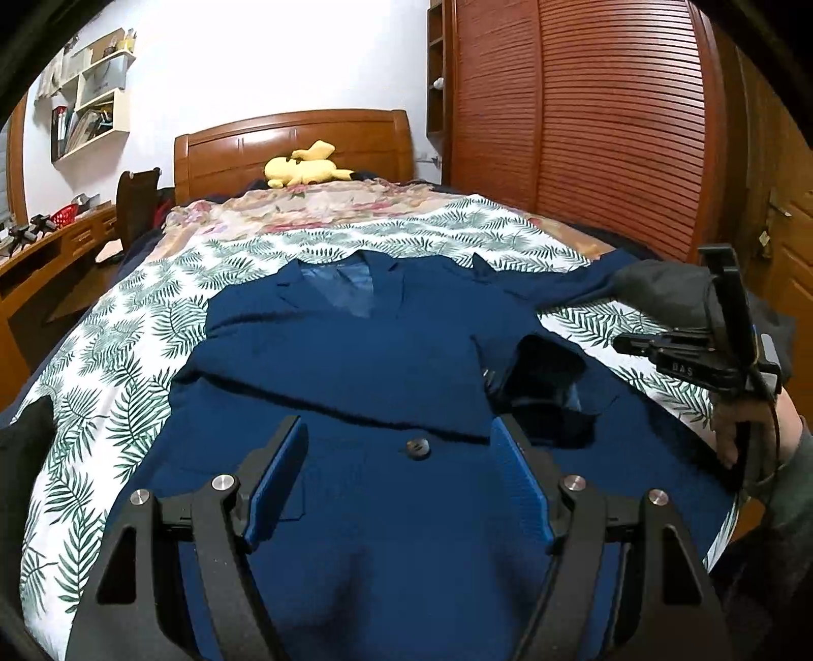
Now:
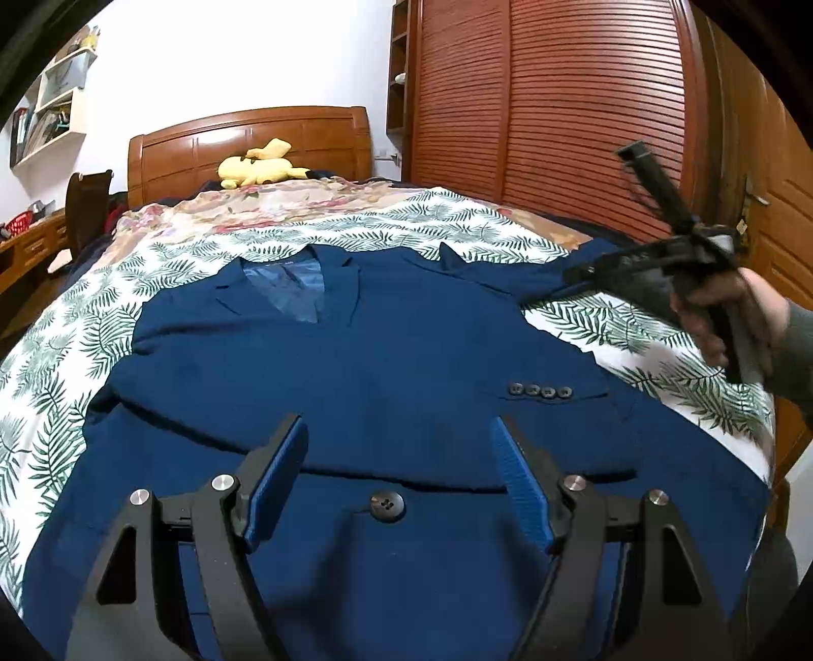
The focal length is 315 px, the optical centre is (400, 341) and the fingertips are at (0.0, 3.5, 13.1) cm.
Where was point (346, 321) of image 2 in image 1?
[393, 317]
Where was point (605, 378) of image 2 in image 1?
[604, 377]
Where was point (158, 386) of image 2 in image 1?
[237, 364]
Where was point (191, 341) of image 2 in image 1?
[260, 329]
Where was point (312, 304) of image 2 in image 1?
[365, 302]
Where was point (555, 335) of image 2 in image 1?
[565, 337]
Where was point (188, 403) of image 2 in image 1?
[264, 377]
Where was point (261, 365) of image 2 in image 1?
[324, 350]
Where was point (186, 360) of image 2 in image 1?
[258, 343]
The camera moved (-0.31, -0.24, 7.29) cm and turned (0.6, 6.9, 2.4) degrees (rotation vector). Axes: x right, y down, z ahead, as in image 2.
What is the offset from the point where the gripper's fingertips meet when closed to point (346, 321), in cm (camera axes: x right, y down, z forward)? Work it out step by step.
Match in image 1: (393, 317)
Lens distortion: small
With the camera's turn undone = (393, 317) rotated by (-0.6, -6.9, -2.4) degrees = (354, 321)
Disparity in x = 354 - 346 = 8 px, too small to triangulate
Depth by eye ≈ 32.4 cm
Right of the camera = (x - centre x) · depth / focal length = (346 - 400) · 32.4 / 315 = -5.6 cm
Down from the camera = (y - centre y) · depth / focal length = (321 - 341) · 32.4 / 315 = -2.1 cm
From the fingertips = (right, down, depth) - fingertips = (-5.6, -2.1, 32.4) - (0.0, 3.5, 13.1) = (-5.6, -5.6, 19.3) cm
Between the fingers? no
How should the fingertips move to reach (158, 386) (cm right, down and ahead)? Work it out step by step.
Match in image 1: (237, 364)
Lens distortion: too large to triangulate
Depth by eye ≈ 20.0 cm
Right of the camera ≈ -19.8 cm
Down from the camera ≈ 3.7 cm
From the fingertips = (right, down, depth) - fingertips = (-19.8, 3.7, 20.0) - (0.0, 3.5, 13.1) = (-19.8, 0.2, 6.9) cm
Between the fingers? no
